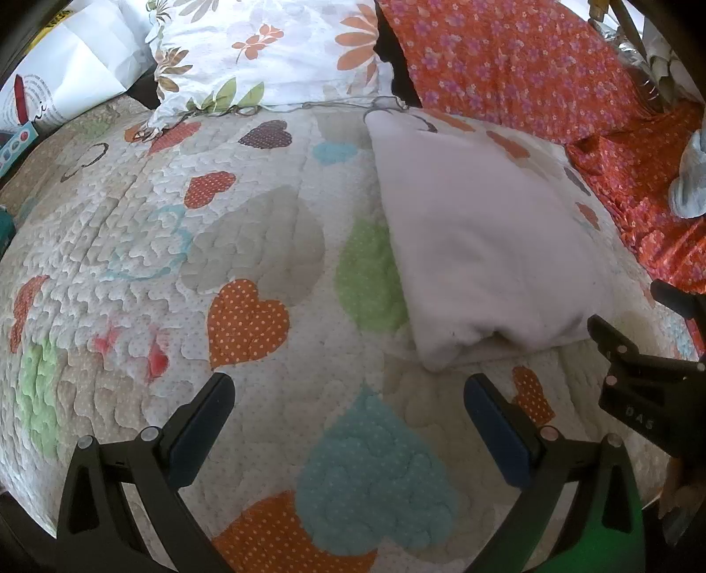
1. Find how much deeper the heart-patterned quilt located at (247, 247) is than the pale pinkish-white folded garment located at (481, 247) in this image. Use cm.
That's about 4.2 centimeters.
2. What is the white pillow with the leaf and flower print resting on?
It is resting on the quilted bedspread.
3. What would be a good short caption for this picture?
Robot grippers over a neatly folded cloth
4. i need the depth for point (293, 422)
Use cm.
It's 12.6 centimeters away.
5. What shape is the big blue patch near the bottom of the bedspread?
It is shaped like an upside-down heart.
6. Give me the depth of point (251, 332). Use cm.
Approximately 15.3 centimeters.
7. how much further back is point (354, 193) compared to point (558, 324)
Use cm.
Close to 9.6 centimeters.
